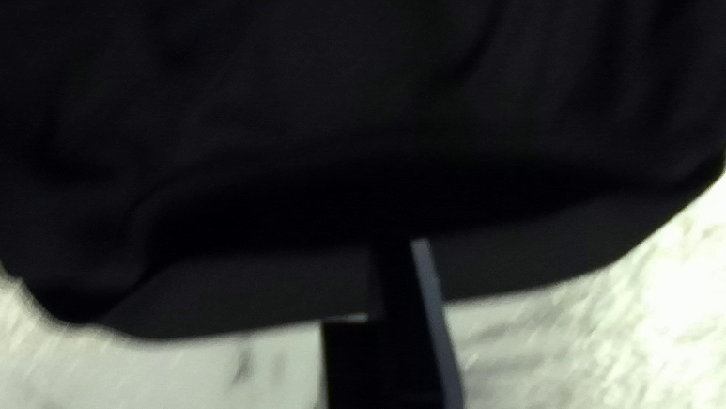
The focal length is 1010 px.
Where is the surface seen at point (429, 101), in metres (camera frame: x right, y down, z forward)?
(0.016, -0.026, 0.259)

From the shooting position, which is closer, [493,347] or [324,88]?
[324,88]

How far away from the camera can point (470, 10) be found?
25.2cm

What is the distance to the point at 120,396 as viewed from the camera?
313 millimetres

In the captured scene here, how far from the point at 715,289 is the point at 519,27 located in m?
0.109

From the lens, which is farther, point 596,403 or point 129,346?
point 596,403

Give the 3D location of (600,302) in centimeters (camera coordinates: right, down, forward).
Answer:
(7.1, 3.0, 30.9)

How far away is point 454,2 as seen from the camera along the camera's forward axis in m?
0.251

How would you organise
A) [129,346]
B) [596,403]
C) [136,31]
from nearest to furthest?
1. [136,31]
2. [129,346]
3. [596,403]

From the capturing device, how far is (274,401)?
31.7 cm

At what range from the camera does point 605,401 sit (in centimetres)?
32.6

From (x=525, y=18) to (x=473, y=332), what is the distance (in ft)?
0.332

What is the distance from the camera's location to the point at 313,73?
0.252 metres

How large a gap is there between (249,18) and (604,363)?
0.515ft

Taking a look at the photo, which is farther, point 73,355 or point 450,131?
point 73,355

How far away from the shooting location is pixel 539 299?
30.7cm

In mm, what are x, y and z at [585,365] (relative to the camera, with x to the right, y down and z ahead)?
(69, 50, 319)

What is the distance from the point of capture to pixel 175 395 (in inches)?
12.38

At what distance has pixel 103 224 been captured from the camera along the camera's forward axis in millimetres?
256

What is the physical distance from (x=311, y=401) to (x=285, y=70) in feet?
0.381

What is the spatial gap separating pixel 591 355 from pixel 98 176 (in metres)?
0.161

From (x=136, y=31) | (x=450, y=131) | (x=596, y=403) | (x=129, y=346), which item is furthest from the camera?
(x=596, y=403)
